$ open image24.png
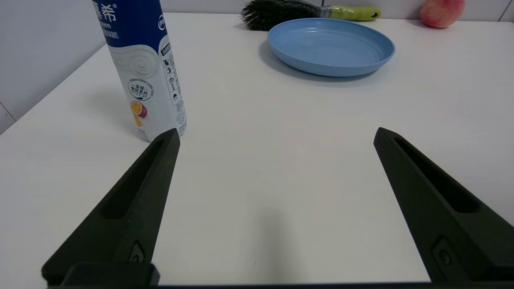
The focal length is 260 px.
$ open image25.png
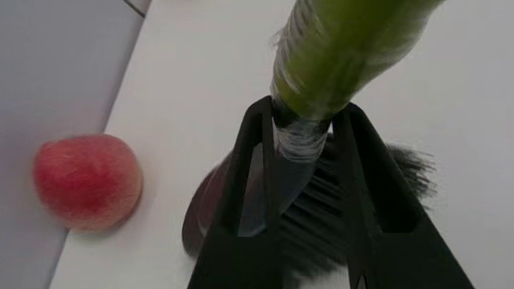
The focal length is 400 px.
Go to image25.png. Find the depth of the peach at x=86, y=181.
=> The peach at x=86, y=181 sits about 27.7 centimetres away.
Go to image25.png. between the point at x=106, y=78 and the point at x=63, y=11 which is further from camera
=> The point at x=106, y=78.
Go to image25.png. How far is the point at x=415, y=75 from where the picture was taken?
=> Roughly 28.1 centimetres from the viewpoint.
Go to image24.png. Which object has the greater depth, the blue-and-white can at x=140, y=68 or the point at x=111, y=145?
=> It would be the point at x=111, y=145.
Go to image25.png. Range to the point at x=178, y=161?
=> The depth is 34.2 centimetres.
